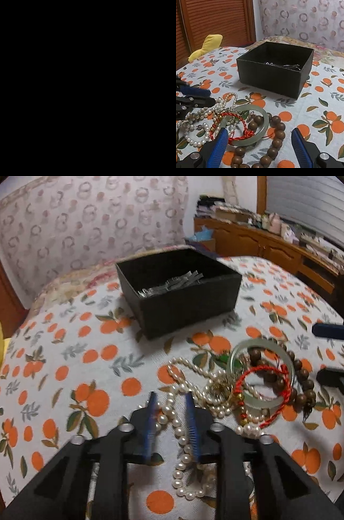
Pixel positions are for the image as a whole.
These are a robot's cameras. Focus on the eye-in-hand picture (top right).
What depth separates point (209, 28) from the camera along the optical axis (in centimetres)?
91.4

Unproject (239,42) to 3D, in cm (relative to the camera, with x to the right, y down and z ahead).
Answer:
(-20.6, -44.1, 128.6)

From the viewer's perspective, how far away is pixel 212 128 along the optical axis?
17.5 centimetres

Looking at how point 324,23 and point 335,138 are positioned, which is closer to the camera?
point 335,138

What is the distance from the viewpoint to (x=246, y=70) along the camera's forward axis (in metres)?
0.248

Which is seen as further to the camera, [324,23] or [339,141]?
[324,23]

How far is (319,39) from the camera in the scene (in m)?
1.832

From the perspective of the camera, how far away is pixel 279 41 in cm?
132.9

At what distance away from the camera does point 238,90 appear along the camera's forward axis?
258 mm

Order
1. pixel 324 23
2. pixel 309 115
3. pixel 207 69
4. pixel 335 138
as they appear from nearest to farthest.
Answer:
pixel 335 138 → pixel 309 115 → pixel 207 69 → pixel 324 23

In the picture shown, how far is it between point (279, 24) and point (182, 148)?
7.439 ft

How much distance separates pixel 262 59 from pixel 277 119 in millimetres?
191

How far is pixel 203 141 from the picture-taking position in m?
0.161

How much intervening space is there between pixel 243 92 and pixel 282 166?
0.522ft

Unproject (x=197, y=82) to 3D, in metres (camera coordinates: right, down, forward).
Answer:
(-0.158, -0.007, 0.301)

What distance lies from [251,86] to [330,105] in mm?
161

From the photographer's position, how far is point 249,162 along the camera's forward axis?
0.136 meters
